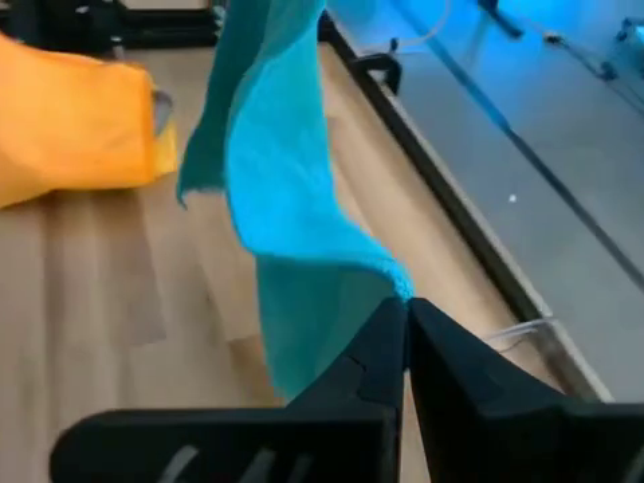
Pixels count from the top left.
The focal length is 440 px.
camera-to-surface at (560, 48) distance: 9 feet
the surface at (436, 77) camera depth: 8 feet
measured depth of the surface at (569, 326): 5 feet
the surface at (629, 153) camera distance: 7 feet
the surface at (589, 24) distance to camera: 10 feet
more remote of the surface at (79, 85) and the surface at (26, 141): The surface at (79, 85)
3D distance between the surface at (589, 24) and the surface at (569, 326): 9 feet
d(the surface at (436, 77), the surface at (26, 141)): 7 feet
